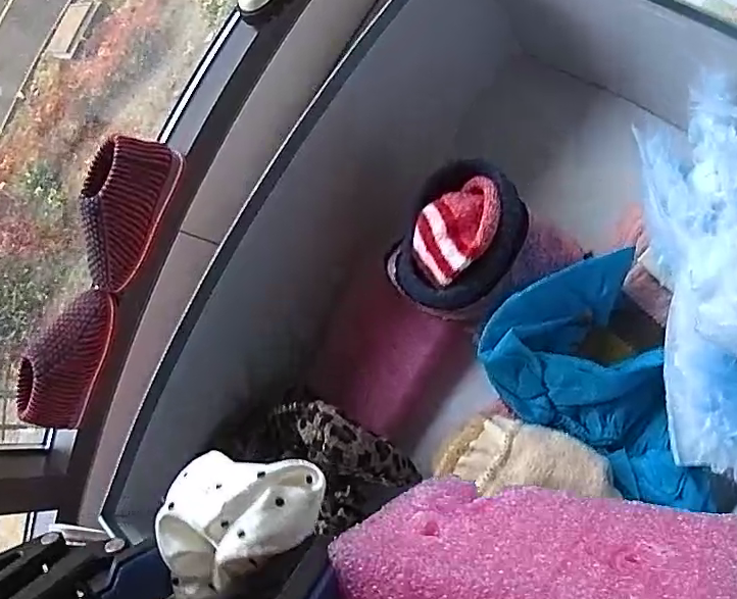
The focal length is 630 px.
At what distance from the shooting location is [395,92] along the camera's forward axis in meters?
0.250

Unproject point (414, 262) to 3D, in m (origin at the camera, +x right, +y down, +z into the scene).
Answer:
(0.017, -0.013, 0.230)

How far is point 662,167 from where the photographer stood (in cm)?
19.5

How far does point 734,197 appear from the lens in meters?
0.176

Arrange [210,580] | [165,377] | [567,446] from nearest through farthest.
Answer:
[210,580] → [567,446] → [165,377]

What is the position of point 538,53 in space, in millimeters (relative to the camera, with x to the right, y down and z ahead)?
(75, -121, 282)

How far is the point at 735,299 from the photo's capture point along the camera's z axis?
14.3cm

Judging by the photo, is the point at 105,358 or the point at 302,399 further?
the point at 105,358

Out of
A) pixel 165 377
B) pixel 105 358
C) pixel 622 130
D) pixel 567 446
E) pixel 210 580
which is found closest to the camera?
pixel 210 580

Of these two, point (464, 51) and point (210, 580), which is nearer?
point (210, 580)

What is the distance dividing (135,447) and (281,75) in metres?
0.868

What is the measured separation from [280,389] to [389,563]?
21.1 cm

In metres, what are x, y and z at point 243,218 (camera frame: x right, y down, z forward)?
(-0.047, -0.030, 0.231)

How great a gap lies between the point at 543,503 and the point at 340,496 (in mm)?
155

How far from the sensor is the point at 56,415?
0.929 m

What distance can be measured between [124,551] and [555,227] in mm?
214

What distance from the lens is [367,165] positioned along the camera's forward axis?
26.7cm

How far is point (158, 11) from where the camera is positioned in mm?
2427

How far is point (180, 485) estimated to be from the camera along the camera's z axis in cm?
18.7

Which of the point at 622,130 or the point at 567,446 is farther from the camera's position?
the point at 622,130

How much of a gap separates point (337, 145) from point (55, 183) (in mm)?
2669

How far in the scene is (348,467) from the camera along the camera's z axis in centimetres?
24.7

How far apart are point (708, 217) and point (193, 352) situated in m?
0.195
